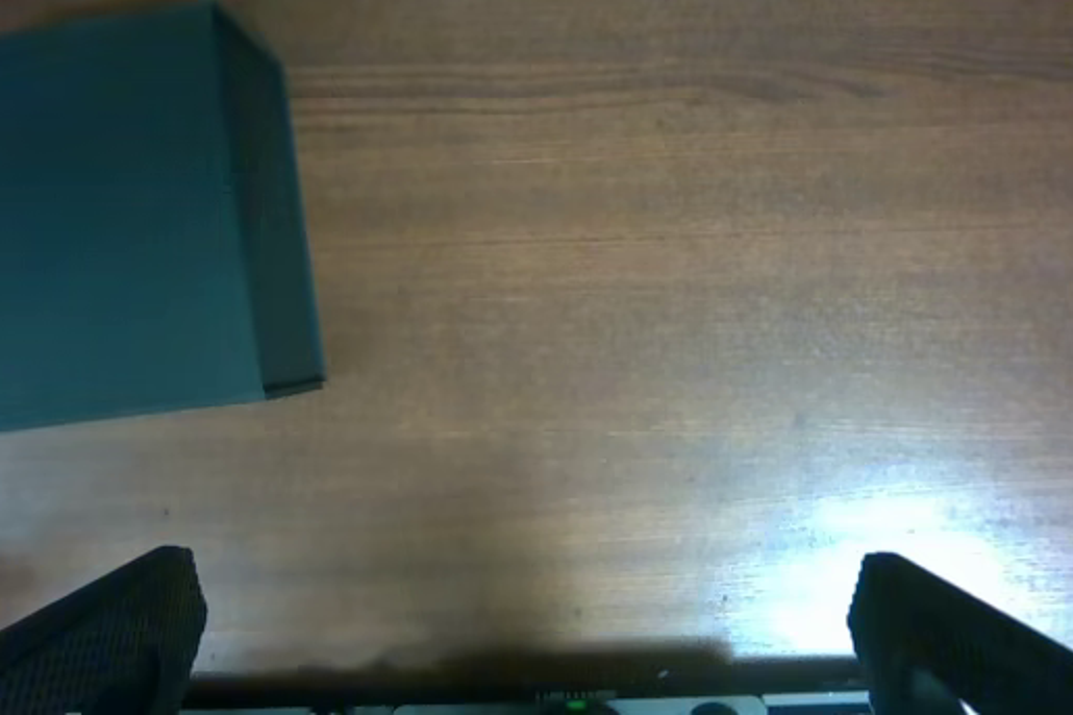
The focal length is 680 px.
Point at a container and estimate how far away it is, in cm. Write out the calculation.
Pixel: (63, 224)
Edge pixels: (47, 28), (96, 417)
Apparent span = sqrt((96 - 47)**2 + (417 - 28)**2) = 392 px
Actual span ~ 17.9 cm
Distance from the camera = focal length * actual span / apparent span = 680 * 17.9 / 392 = 31.1 cm
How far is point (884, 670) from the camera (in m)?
0.087
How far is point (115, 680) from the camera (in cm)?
7.8
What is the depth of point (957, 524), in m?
0.373
